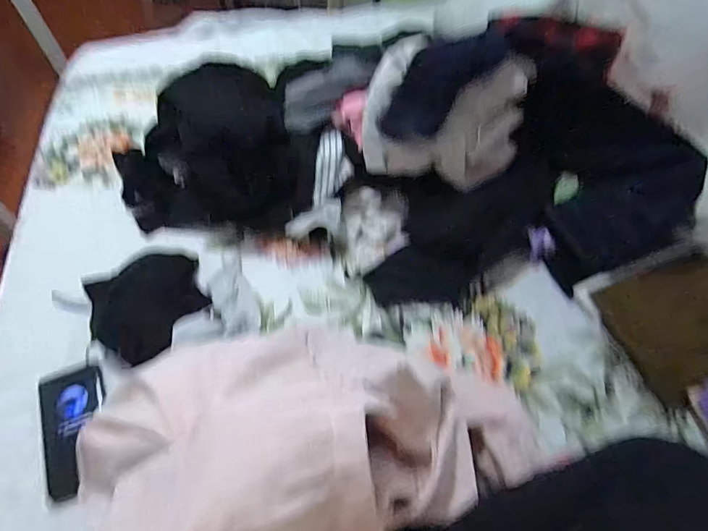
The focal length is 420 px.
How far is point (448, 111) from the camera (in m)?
0.602
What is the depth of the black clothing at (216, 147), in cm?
76.9
